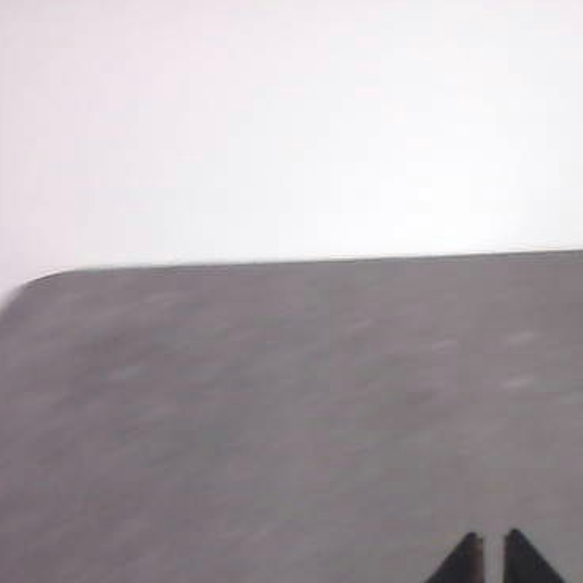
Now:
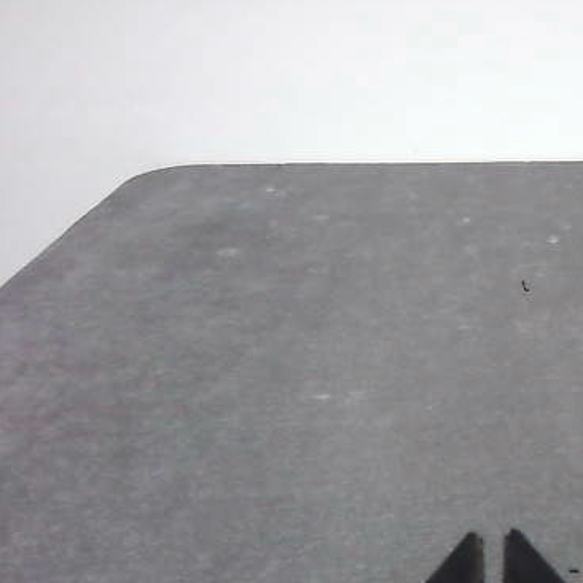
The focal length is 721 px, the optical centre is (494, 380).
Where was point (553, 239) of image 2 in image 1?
[443, 344]
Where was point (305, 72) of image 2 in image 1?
[196, 179]
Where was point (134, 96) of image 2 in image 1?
[19, 204]
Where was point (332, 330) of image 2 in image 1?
[239, 459]
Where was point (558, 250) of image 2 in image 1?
[448, 356]
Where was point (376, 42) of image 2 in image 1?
[267, 152]
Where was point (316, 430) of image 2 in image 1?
[230, 573]
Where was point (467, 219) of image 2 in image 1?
[363, 323]
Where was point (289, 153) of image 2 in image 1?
[181, 254]
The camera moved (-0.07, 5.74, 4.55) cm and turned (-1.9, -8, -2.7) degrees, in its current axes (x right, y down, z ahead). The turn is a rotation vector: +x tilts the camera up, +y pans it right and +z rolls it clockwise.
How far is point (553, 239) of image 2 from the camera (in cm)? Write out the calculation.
Match in image 1: (443, 344)
Lens distortion: small
Corrected for the turn = (443, 344) rotated by (1.9, 8, 2.7) degrees = (546, 320)
Shift in y = 320 - 239 = 81 px
Pixels from centre = 320 - 380 = -60 px
Depth = (focal length · move down - pixels from centre · move ahead) / shift = (721 · 5.74 - (-60) · 4.55) / 81 = (4138.54 - (-273)) / 81 = 4411.54 / 81 = 54.5 cm
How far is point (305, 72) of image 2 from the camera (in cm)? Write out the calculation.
Match in image 1: (196, 179)
Lens distortion: small
Corrected for the turn = (196, 179) rotated by (1.9, 8, 2.7) degrees = (316, 152)
Shift in y = 152 - 72 = 80 px
Pixels from centre = 152 - 380 = -228 px
Depth = (focal length · move down - pixels from centre · move ahead) / shift = (721 · 5.74 - (-228) · 4.55) / 80 = (4138.54 - (-1037.4)) / 80 = 5175.94 / 80 = 64.7 cm
